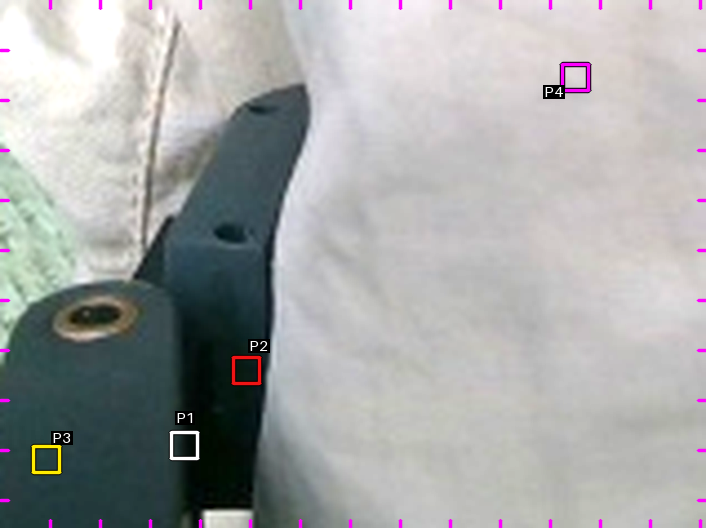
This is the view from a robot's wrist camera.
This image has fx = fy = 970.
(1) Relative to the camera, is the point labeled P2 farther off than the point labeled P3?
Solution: yes
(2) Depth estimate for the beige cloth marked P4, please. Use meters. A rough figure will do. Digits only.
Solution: 0.06
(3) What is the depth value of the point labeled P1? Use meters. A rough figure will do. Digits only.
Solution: 0.07
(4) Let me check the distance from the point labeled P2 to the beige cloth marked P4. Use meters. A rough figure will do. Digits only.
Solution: 0.04
